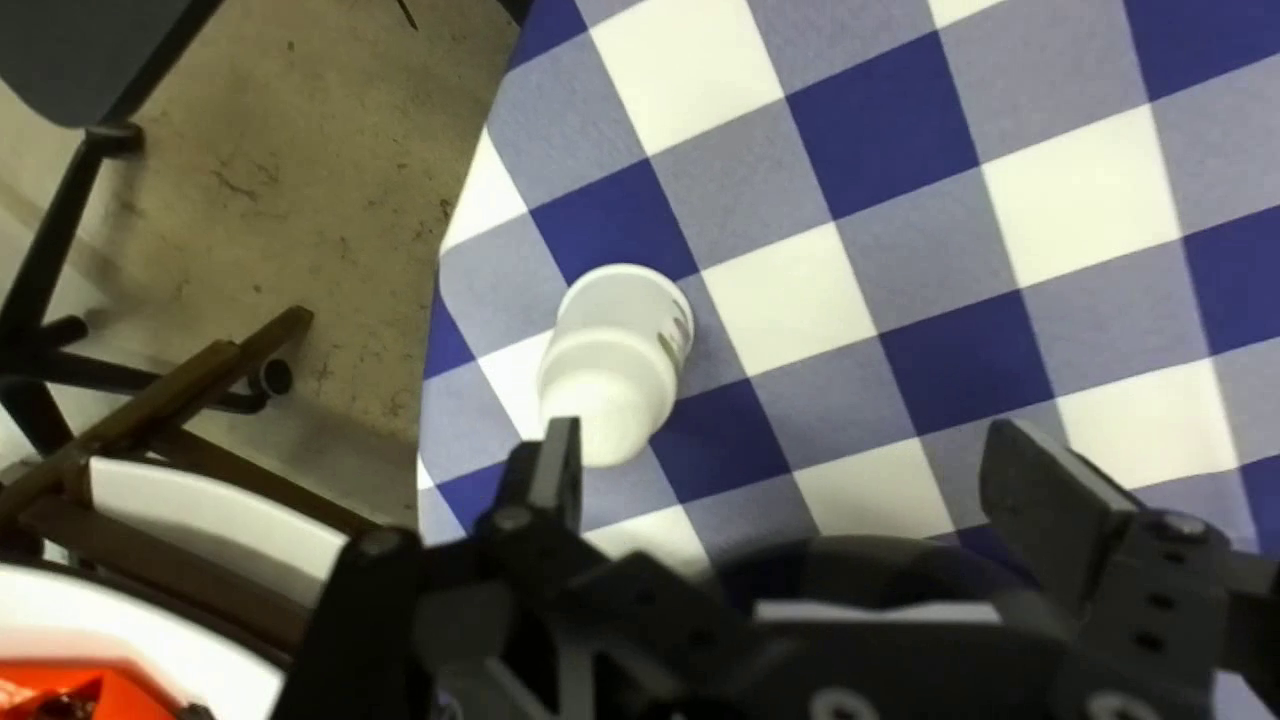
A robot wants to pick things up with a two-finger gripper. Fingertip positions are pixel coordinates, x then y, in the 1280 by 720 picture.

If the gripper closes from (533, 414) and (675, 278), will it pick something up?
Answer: Yes

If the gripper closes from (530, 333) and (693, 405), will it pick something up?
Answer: Yes

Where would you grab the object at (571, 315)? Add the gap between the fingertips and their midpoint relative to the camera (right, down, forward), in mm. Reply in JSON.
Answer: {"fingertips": [[515, 343], [717, 378]], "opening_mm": 62, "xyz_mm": [-9, 0, 222]}

